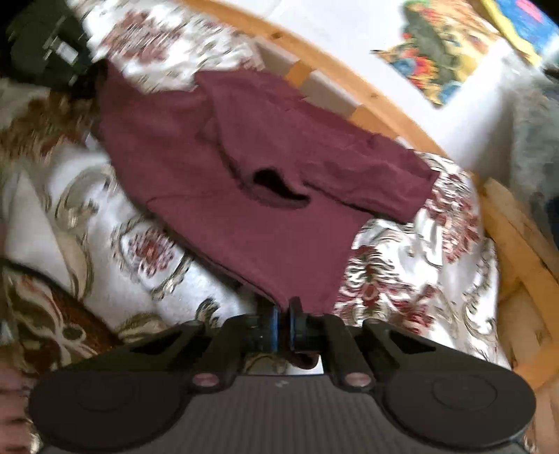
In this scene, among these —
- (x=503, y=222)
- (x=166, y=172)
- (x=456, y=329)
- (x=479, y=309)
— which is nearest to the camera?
(x=166, y=172)

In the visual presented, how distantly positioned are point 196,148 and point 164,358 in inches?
9.66

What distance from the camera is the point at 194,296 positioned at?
15.9 cm

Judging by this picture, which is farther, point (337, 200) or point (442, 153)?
point (442, 153)

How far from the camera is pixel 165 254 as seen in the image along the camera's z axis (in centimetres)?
16.6

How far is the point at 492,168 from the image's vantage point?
1.776ft

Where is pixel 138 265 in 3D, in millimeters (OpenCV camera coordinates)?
(-93, 15, 149)

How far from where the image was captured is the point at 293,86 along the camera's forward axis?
1.798 feet

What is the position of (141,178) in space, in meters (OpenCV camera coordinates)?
(-0.116, -0.053, 0.186)

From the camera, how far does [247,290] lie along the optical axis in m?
0.177

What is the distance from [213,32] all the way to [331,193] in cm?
49.0

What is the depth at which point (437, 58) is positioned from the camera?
455mm

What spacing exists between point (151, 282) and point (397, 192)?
336 millimetres

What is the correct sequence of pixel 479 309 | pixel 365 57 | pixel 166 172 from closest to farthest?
1. pixel 166 172
2. pixel 479 309
3. pixel 365 57

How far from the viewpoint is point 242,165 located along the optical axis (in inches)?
10.47

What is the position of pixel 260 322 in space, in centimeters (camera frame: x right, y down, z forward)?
(-0.9, 3.1, 9.8)

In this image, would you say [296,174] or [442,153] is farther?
[442,153]

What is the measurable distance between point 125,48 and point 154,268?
44.3 centimetres

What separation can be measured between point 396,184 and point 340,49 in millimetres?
445

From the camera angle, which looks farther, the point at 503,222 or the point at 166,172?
the point at 503,222

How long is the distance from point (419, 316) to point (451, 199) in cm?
29.7

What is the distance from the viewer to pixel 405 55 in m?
0.483

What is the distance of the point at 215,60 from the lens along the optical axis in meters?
0.454
